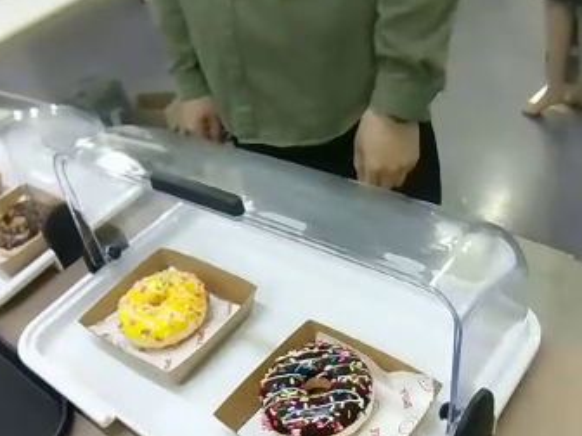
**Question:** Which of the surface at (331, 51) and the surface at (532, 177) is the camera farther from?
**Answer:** The surface at (532, 177).

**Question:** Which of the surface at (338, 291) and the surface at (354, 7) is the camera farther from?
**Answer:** The surface at (354, 7).

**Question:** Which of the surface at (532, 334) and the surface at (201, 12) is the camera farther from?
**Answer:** The surface at (201, 12).

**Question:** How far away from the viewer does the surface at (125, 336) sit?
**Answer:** About 0.602m.

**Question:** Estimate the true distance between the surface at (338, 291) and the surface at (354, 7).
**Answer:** About 0.360m.

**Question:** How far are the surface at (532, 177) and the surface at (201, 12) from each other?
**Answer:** About 1.681m.

